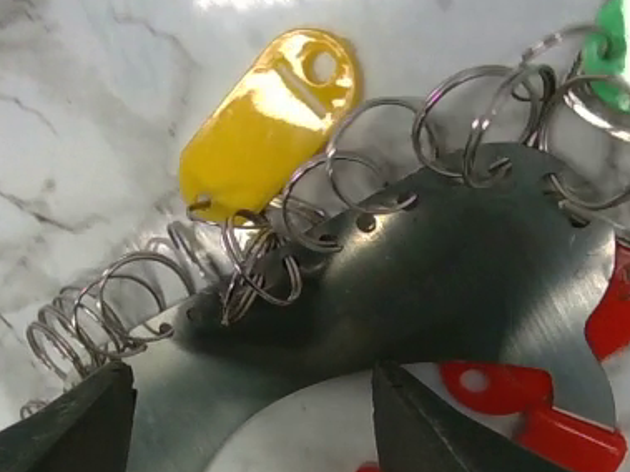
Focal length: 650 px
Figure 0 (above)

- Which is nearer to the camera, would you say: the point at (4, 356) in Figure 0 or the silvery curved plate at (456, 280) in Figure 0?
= silvery curved plate at (456, 280) in Figure 0
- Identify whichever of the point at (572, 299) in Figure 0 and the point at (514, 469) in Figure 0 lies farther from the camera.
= point at (572, 299) in Figure 0
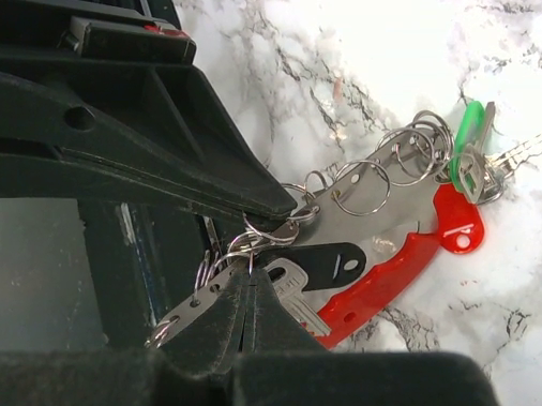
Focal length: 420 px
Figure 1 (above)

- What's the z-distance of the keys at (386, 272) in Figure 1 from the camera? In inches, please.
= 7.7
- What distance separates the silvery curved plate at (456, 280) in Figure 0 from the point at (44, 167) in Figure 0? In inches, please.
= 4.2
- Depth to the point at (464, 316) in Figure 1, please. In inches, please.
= 7.9
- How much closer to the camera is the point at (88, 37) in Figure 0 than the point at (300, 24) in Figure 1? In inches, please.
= 4.7
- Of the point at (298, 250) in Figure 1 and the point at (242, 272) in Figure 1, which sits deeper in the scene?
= point at (298, 250) in Figure 1
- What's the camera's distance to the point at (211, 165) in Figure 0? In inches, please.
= 5.7
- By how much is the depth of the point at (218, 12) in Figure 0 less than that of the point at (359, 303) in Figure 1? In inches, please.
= 2.3
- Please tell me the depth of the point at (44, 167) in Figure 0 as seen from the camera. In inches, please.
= 6.5
